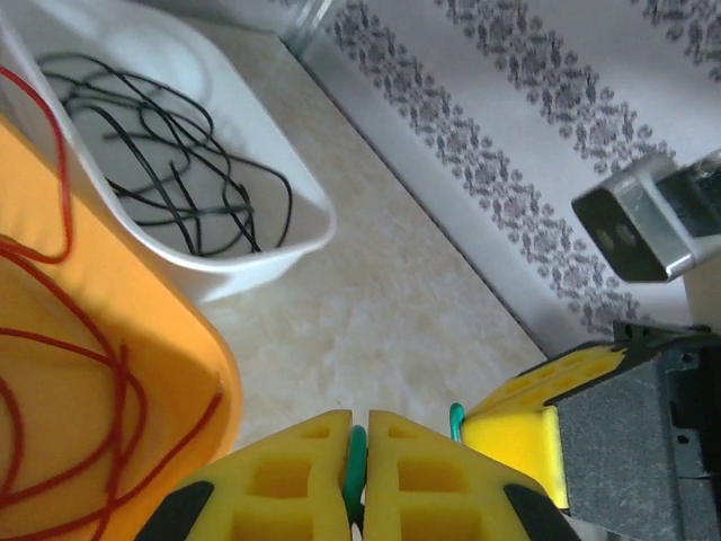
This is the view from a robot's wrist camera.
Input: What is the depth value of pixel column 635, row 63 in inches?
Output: 18.8
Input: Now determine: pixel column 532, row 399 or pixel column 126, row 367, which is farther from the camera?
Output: pixel column 126, row 367
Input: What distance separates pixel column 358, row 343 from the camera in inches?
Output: 14.3
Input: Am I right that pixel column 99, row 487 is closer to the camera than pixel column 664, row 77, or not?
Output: Yes
